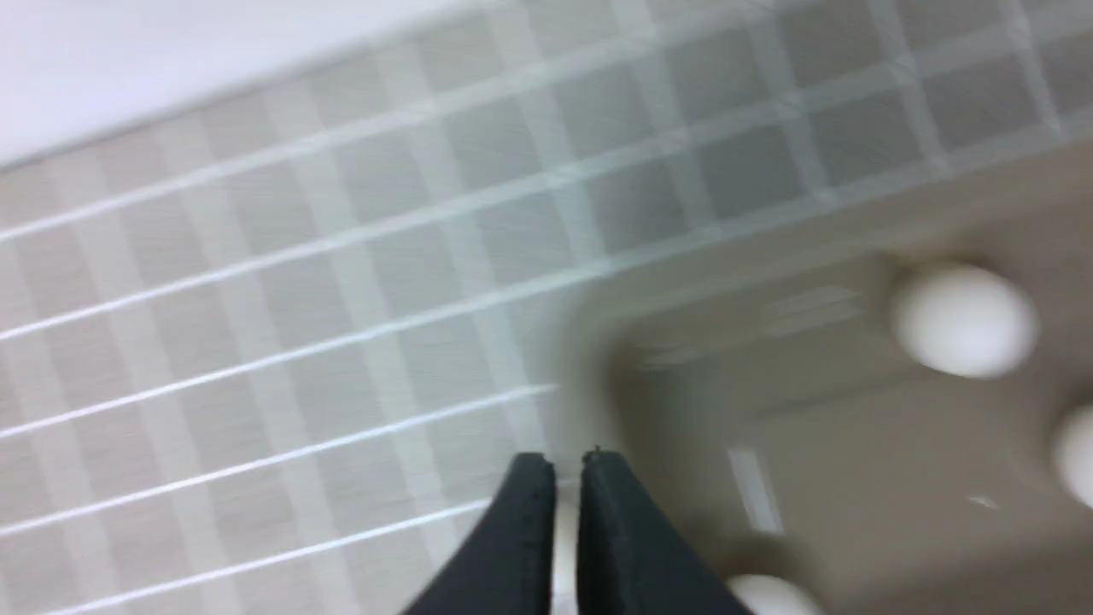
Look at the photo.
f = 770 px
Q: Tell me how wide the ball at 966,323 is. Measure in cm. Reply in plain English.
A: Maybe 5.8 centimetres.
